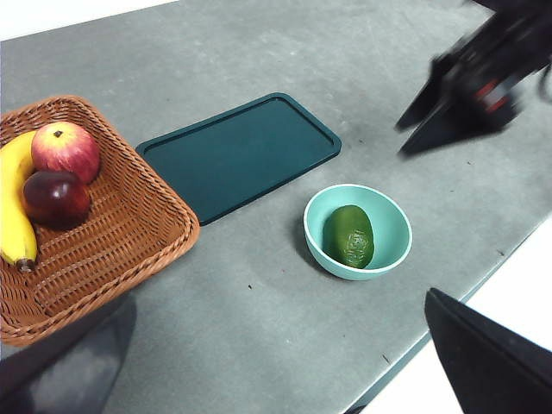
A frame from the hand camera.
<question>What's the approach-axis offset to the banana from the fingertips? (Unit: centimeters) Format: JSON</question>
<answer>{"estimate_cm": 27.5}</answer>
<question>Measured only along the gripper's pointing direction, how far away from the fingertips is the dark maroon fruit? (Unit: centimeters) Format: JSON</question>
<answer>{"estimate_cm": 27.5}</answer>
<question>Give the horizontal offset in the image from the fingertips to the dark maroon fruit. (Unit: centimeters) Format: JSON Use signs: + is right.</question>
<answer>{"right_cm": -23.1}</answer>
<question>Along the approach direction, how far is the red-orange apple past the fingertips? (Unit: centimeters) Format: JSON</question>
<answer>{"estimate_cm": 31.9}</answer>
